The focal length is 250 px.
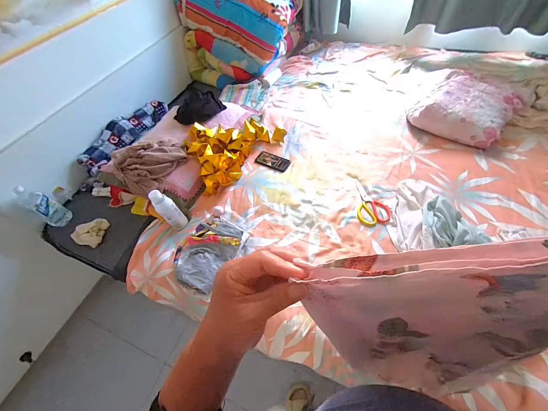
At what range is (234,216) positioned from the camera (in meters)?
0.953

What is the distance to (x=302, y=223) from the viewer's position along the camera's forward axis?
919 mm

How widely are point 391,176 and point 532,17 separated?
1319 mm

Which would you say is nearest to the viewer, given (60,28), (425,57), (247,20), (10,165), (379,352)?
(379,352)

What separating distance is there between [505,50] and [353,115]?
111.0 cm

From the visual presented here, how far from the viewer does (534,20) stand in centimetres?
134.0

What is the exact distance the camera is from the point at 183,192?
97.3 centimetres

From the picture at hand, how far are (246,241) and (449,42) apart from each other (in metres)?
1.802

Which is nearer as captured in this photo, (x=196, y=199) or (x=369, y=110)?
(x=196, y=199)

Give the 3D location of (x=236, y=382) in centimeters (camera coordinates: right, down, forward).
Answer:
(-16.3, 77.6, 108.3)

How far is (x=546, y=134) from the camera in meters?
1.080

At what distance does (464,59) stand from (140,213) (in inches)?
79.97

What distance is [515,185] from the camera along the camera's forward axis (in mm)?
937

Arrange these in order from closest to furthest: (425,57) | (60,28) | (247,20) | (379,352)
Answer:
1. (379,352)
2. (60,28)
3. (247,20)
4. (425,57)

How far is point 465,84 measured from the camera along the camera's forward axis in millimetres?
1140

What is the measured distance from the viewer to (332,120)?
1.241 metres

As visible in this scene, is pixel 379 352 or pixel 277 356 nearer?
pixel 379 352

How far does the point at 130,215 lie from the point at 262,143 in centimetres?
64.3

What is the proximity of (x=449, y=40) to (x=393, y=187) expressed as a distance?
1.301m

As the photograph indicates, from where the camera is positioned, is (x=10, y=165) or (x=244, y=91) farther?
(x=244, y=91)

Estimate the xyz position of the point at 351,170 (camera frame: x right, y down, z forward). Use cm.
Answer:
(32.8, -15.1, 105.2)

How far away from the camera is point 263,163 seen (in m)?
1.106

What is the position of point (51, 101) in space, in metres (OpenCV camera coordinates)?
(-0.949, -0.446, 1.056)
